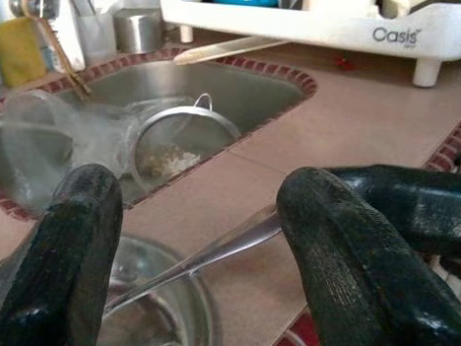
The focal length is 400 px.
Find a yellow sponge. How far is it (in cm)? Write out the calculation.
Position in the image: (12, 38)
Opposite edges: (6, 22), (25, 82)
Size in pixels = √((25 − 6)² + (82 − 22)²) = 63 px
Real size ≈ 8.8 cm
Depth = focal length × real size / size in pixels = 400 × 8.8 / 63 = 55.9 cm
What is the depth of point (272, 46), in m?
0.642
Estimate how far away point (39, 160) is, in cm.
55.3
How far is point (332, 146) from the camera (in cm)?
36.1
